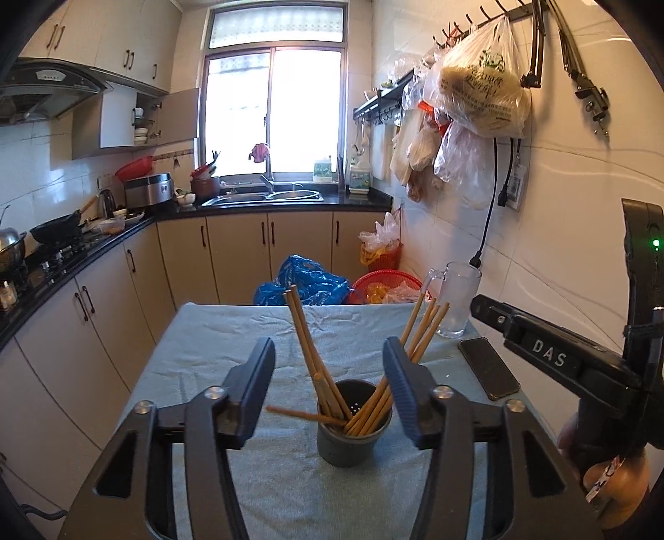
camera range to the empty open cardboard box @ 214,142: no empty open cardboard box in this image
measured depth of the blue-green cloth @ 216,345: 45.5cm
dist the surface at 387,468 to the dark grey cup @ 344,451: 8.5cm
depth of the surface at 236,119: 164.1cm
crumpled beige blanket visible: no
